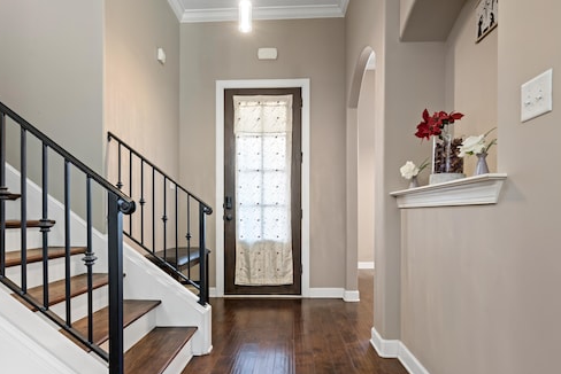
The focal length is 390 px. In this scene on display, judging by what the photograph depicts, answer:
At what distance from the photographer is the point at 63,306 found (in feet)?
6.47

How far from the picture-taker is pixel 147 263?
8.57ft

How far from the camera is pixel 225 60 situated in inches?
175

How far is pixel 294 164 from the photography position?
4393 millimetres

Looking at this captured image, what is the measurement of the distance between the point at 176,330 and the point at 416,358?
150 cm

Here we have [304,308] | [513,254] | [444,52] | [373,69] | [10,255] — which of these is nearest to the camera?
[513,254]

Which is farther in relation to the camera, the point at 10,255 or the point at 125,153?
the point at 125,153

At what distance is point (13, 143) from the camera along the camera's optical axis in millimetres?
2596

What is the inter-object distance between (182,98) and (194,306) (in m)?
2.66

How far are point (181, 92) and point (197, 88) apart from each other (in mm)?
187

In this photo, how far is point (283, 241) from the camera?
4348mm

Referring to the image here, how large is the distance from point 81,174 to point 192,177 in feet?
6.09

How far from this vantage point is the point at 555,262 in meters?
1.11

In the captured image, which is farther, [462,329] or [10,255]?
[10,255]

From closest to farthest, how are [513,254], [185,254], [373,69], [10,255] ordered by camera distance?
[513,254]
[10,255]
[185,254]
[373,69]

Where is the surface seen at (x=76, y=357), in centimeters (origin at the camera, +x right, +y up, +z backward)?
(-77, -65, -144)

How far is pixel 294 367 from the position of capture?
2.36 m

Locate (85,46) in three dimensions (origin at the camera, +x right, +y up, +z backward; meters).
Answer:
(-1.29, 0.93, -2.62)

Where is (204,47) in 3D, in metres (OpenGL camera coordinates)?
(-0.86, 1.56, -4.45)

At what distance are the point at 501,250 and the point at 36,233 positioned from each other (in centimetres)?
250

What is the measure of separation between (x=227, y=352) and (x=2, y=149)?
1.82 meters

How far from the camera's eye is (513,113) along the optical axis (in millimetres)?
1360
